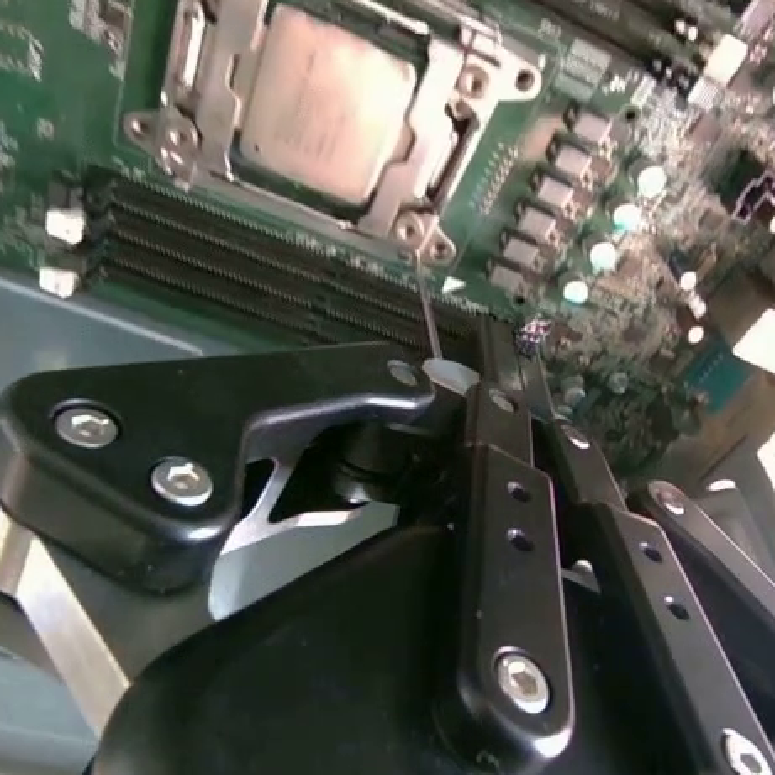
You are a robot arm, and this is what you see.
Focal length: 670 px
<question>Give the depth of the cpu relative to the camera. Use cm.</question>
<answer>17.7</answer>
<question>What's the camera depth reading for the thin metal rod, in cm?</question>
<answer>22.0</answer>
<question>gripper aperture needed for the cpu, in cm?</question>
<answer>4.1</answer>
